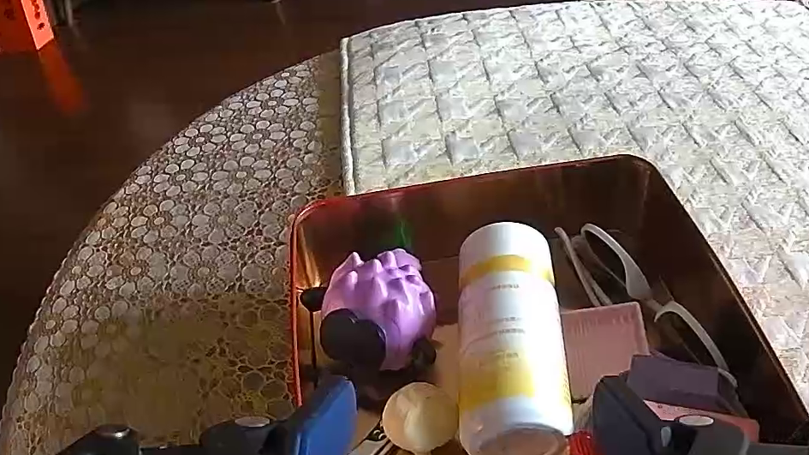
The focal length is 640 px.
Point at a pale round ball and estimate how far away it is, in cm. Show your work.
Position in the image: (423, 413)
Edge pixels: (392, 395), (448, 442)
Apparent span = √((448 - 392)² + (442 - 395)²) = 73 px
Real span ≈ 3.0 cm
Depth = focal length · real span / apparent span = 640 · 3.0 / 73 = 26.3 cm
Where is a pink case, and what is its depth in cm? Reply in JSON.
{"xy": [607, 334], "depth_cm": 28.6}
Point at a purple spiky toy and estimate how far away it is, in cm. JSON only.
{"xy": [384, 296], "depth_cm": 27.1}
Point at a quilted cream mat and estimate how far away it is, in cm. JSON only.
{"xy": [740, 128], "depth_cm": 45.3}
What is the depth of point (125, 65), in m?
1.61
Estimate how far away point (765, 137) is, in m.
0.45
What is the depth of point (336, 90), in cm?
50.6
